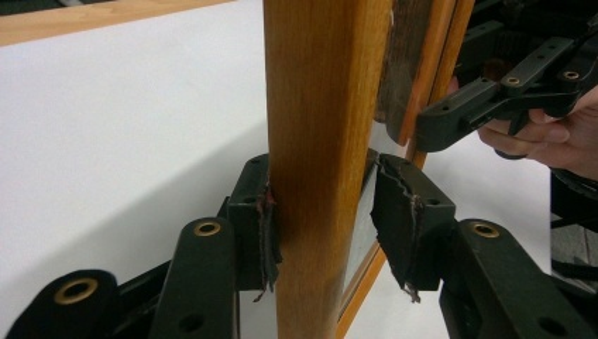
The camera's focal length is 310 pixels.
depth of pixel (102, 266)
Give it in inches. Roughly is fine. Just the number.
7
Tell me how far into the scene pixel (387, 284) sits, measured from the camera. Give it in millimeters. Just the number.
217
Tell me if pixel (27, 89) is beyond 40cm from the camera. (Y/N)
N.
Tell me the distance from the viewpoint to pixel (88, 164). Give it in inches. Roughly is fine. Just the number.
9
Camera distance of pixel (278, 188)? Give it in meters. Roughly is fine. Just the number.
0.08
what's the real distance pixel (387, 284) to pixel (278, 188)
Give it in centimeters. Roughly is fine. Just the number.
17
